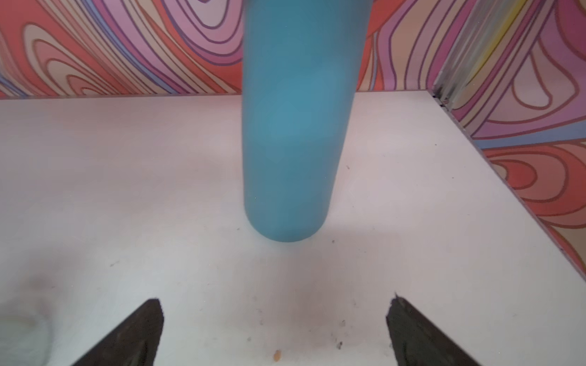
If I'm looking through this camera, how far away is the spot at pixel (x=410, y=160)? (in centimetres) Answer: approx. 35.6 cm
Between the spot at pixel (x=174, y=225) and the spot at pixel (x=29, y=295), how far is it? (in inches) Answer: approx. 5.5 in
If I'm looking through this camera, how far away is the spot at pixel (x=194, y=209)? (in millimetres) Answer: approx. 280 mm
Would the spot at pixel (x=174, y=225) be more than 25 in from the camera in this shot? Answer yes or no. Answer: no
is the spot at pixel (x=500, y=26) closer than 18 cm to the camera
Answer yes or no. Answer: no
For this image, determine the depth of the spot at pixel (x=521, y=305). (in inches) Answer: approx. 9.6 in
